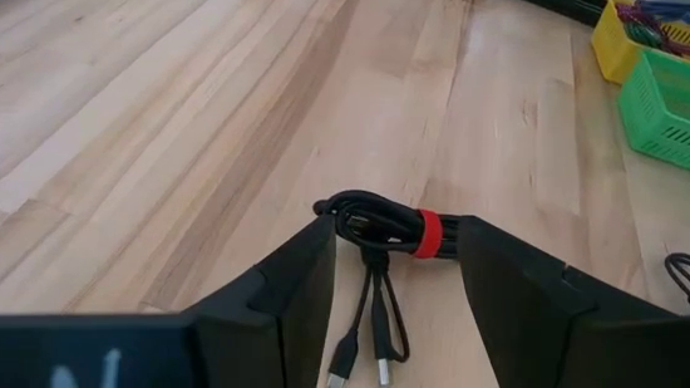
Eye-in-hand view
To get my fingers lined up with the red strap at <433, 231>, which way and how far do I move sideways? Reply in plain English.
1.3 inches to the right, roughly.

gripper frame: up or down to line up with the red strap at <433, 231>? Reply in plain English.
It's down in the gripper's frame.

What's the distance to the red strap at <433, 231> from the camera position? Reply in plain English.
10.0 inches, roughly.

